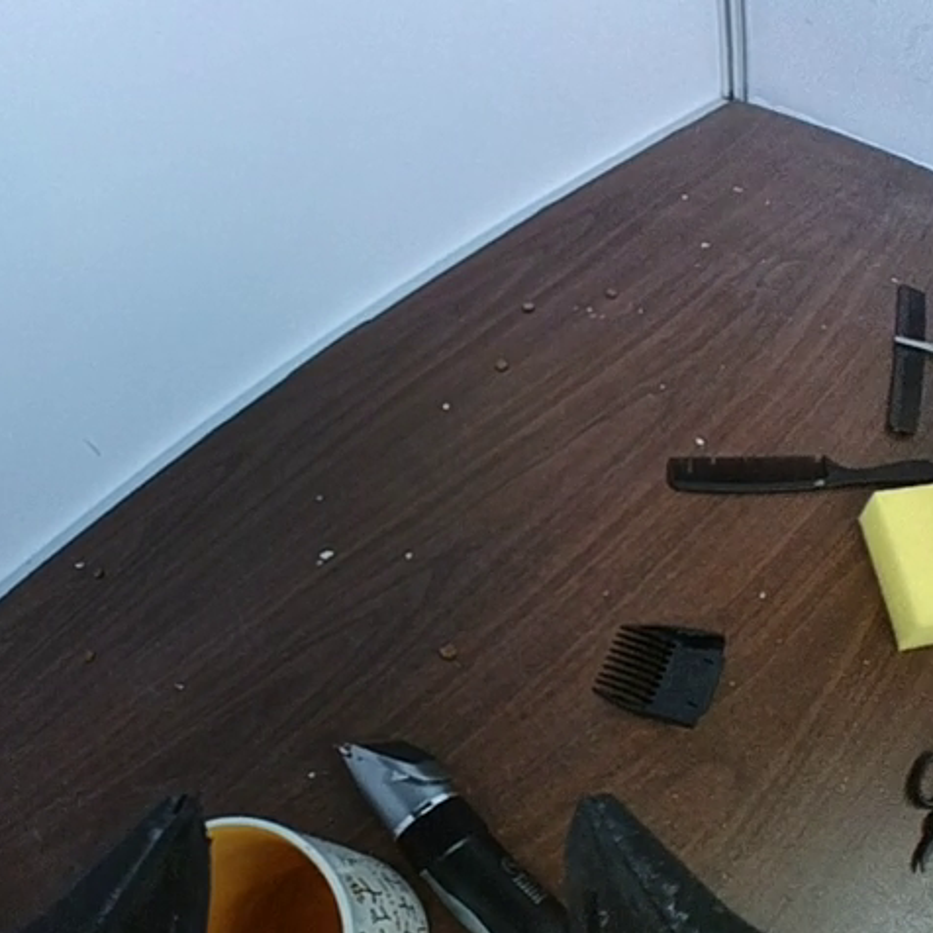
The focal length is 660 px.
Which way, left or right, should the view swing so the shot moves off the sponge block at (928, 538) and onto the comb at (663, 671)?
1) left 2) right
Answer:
1
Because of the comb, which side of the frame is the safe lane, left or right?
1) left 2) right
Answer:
1
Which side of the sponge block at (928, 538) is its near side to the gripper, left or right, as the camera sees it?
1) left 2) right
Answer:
1
